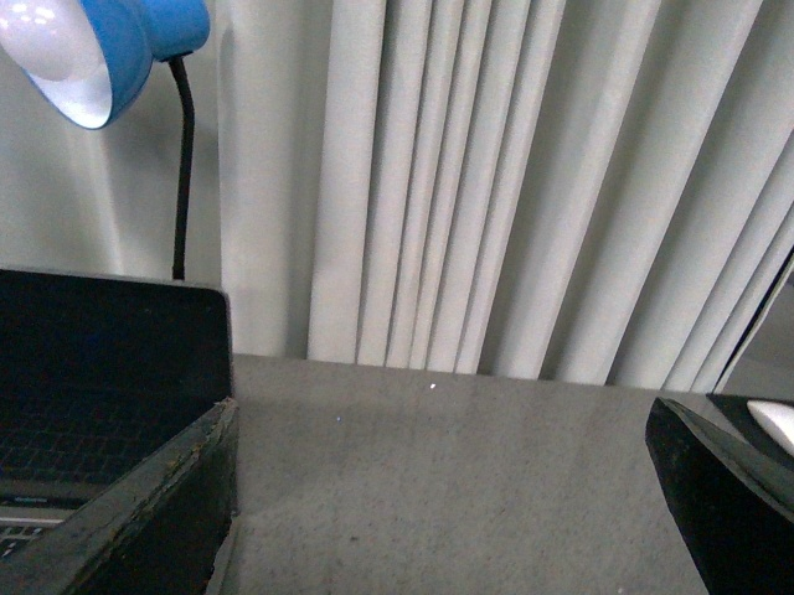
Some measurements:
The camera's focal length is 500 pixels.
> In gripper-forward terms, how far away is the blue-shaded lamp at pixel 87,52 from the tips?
28.0 centimeters
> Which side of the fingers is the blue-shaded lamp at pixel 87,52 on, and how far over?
left: 21.0 centimeters
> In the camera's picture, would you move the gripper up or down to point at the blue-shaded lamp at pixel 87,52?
up
